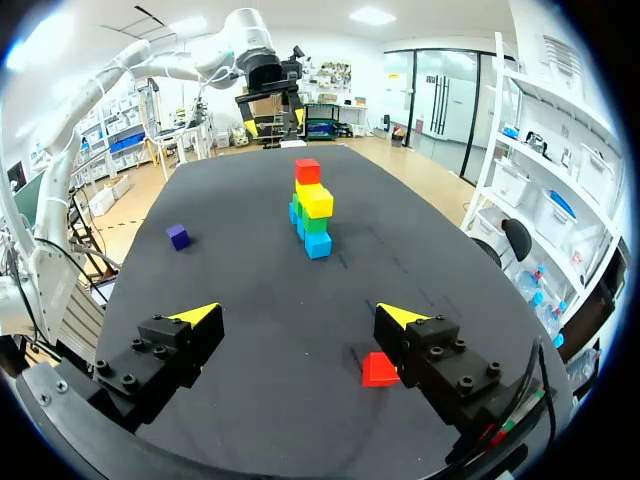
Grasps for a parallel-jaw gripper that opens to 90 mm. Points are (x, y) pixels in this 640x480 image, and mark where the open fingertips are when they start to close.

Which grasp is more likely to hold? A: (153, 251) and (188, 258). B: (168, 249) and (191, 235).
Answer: B

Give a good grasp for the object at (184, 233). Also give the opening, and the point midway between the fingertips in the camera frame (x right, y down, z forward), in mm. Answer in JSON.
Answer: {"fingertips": [[163, 239], [196, 243]], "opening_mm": 80, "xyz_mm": [-222, 13, 320]}

